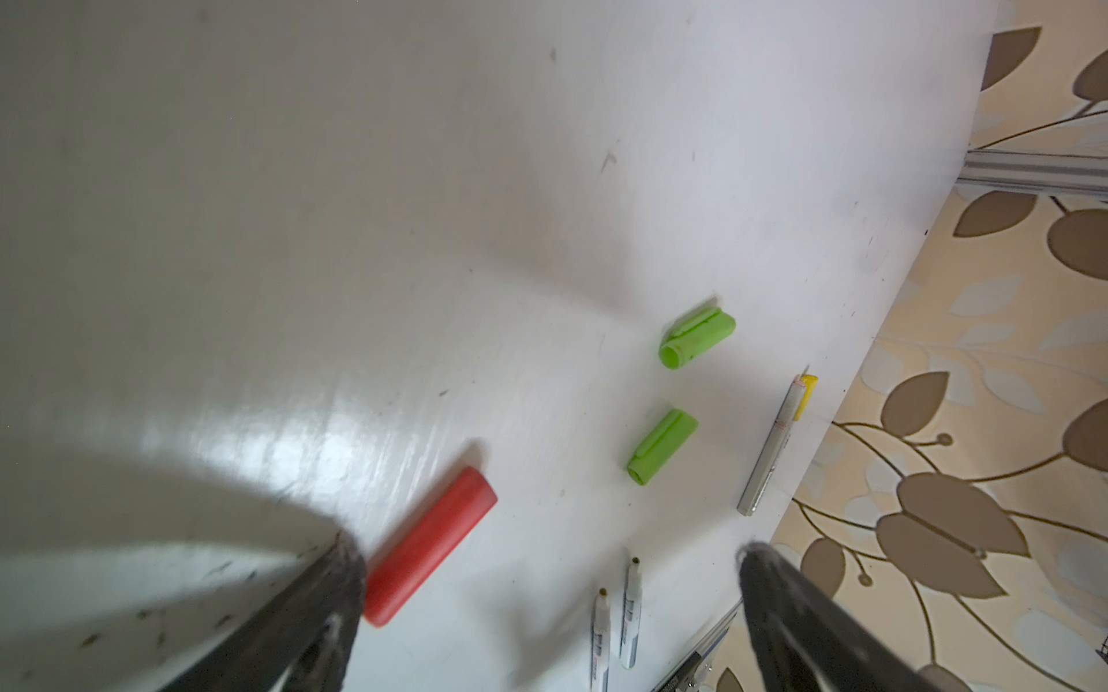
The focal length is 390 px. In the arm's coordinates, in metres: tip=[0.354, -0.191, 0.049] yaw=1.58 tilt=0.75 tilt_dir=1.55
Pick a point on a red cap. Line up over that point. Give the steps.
Red cap: pixel (431, 545)
Spot straight below the gripper: (488, 494)
Gap right in the picture ≈ -0.019 m
Gap up in the picture ≈ -0.006 m
Picture right, in the arm's axes = (cos(yaw), sin(yaw)) = (cos(1.58), sin(1.58)) = (-0.009, 1.000)
Picture up, in the arm's axes = (-sin(yaw), cos(yaw)) = (-1.000, -0.009)
Move = gap right * picture right + gap up * picture up = -0.019 * (-0.009, 1.000) + (-0.006) * (-1.000, -0.009) = (0.006, -0.019) m
Goal = tip + move = (0.354, -0.191) + (0.006, -0.019) = (0.360, -0.210) m
Length of the move = sqrt(0.006^2 + (-0.019)^2) = 0.01992 m
Already lined up (within 0.02 m)? 0.01992 < 0.02, so yes
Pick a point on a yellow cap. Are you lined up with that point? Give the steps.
Yellow cap: pixel (806, 396)
Spot straight below the gripper: (488, 494)
Gap right in the picture ≈ 0.309 m
Gap up in the picture ≈ -0.108 m (measured parallel to the ground, though from here the point appears above the landing spot)
Picture right, in the arm's axes = (cos(yaw), sin(yaw)) = (cos(1.58), sin(1.58)) = (-0.009, 1.000)
Picture up, in the arm's axes = (-sin(yaw), cos(yaw)) = (-1.000, -0.009)
Move = gap right * picture right + gap up * picture up = 0.309 * (-0.009, 1.000) + (-0.108) * (-1.000, -0.009) = (0.105, 0.310) m
Goal = tip + move = (0.354, -0.191) + (0.105, 0.310) = (0.459, 0.119) m
Length of the move = sqrt(0.105^2 + 0.310^2) = 0.327 m
Lined up (within 0.02 m)? 0.327 >= 0.02, so no
